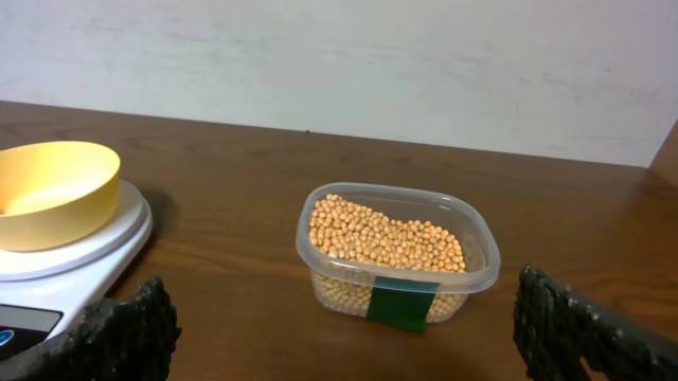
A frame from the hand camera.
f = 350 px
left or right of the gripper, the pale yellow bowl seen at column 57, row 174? Left.
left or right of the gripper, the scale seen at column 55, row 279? Left.
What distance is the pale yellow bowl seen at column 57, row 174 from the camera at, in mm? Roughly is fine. 323 mm.
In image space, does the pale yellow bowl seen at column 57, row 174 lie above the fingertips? Yes.
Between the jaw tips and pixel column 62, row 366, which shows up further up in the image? The jaw tips.
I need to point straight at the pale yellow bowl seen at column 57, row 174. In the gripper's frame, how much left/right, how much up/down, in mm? Left 265 mm / down 50 mm.
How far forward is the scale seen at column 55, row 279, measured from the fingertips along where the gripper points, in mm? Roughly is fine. 138 mm.
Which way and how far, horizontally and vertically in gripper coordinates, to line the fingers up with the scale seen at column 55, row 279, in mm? Left 219 mm / down 104 mm.
